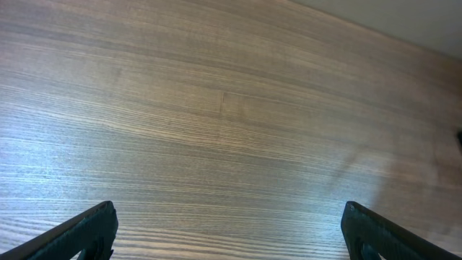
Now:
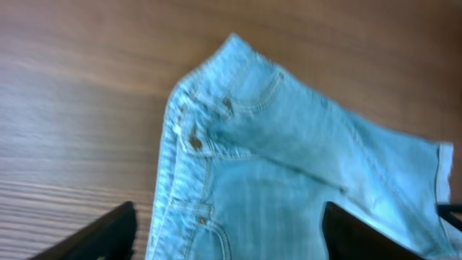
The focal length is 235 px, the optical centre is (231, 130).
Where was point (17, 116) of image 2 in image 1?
[43, 160]
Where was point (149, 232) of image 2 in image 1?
out of view
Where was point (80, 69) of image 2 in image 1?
[99, 117]
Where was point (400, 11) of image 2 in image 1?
[382, 56]
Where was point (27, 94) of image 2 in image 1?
[53, 140]
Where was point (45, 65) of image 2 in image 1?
[70, 114]
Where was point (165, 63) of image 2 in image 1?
[173, 109]
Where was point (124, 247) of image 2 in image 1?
on the gripper
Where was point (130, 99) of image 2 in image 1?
[141, 142]
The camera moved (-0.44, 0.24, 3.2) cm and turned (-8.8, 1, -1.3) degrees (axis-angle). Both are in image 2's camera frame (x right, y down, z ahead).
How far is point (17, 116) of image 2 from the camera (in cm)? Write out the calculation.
Same point in image 1: (43, 160)
Lens distortion: small
With the camera's turn undone = (43, 160) rotated by (8.8, -1, 1.3) degrees = (37, 120)
Parallax in x = 37 - 17 = 20 px
Pixels from centre = 37 - 231 = -194 px
Depth = (focal length * move right - pixels from centre * move ahead) / parallax = (235 * (-0.44) - (-194) * 3.2) / 20 = (-103.4 - (-620.8)) / 20 = 517.4 / 20 = 25.9 cm
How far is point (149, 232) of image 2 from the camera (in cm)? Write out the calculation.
Same point in image 1: out of view, so can't triangulate
Depth by eye: about 27.0 cm
